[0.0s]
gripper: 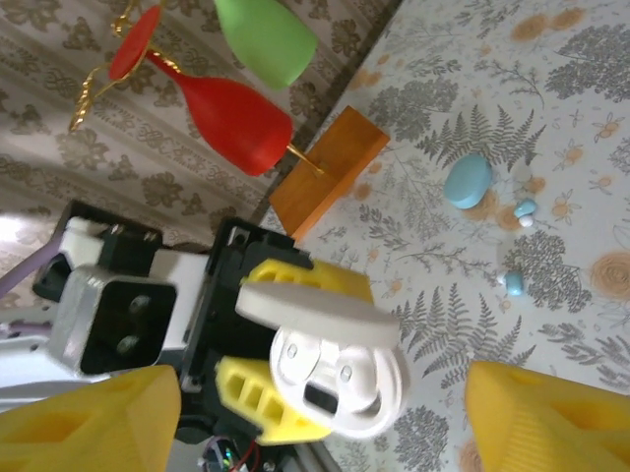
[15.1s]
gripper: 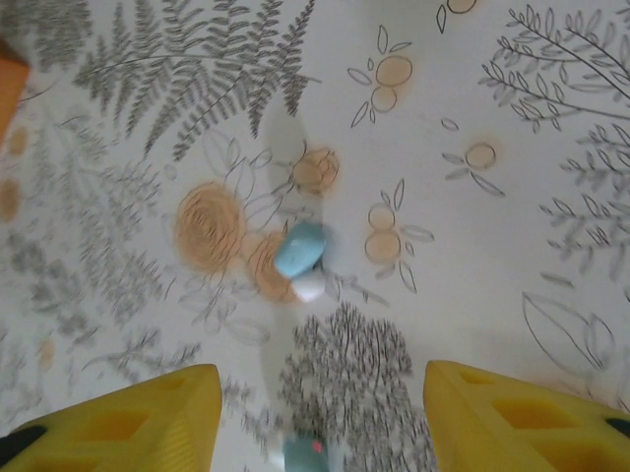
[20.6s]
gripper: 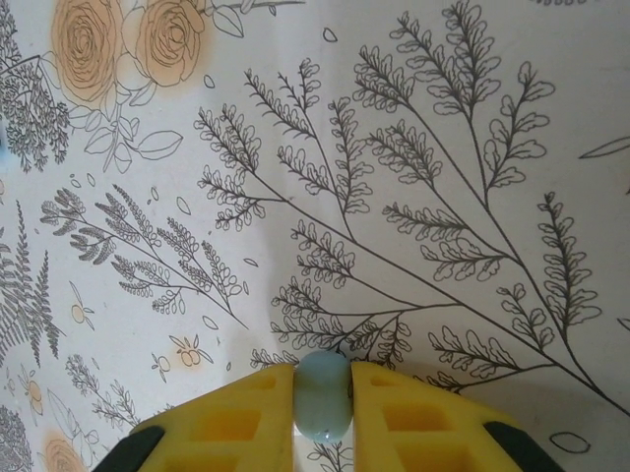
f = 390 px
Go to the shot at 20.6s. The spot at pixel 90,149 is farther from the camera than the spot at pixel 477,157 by 6.1 cm.
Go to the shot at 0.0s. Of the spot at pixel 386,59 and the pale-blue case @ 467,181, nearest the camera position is the pale-blue case @ 467,181.
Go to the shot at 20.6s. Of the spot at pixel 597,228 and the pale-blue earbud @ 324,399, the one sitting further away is the pale-blue earbud @ 324,399.
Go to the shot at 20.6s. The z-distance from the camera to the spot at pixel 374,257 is 8.9 cm.
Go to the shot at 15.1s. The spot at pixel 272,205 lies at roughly 15.5 cm from the camera.
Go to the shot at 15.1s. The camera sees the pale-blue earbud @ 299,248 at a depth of 13.2 cm.
